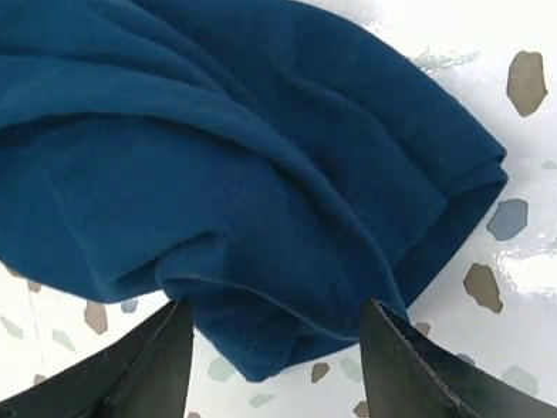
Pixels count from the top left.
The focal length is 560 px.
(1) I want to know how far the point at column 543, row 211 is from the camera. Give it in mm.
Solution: 189
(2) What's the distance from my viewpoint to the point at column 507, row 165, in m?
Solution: 0.190
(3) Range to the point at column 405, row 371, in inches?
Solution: 3.7
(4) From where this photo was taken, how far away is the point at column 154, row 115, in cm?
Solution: 19.0
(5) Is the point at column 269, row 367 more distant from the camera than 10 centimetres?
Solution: Yes.
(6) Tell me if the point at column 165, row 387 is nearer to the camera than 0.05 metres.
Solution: No.
